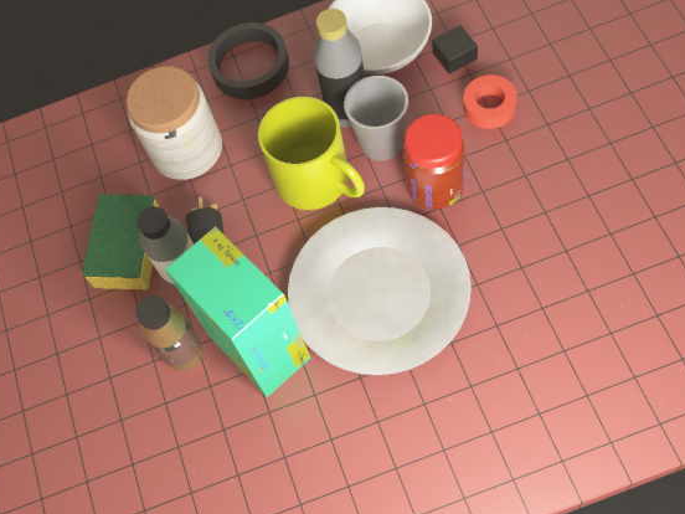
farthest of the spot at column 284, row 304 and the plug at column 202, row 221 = the plug at column 202, row 221
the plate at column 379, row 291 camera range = 97.4 centimeters
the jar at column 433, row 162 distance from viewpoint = 92.6 centimeters
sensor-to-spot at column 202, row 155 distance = 103.4 centimeters
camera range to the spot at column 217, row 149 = 105.7 centimeters
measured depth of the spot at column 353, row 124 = 98.7 centimeters
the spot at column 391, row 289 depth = 97.3 centimeters
